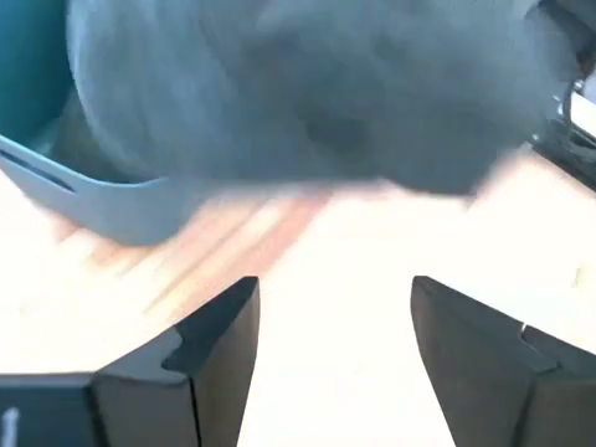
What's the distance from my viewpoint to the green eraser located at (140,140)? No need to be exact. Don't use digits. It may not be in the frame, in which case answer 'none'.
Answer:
none
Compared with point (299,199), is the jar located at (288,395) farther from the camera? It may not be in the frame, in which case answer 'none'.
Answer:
none
Is a teal bin in the frame?
Answer:
Yes.
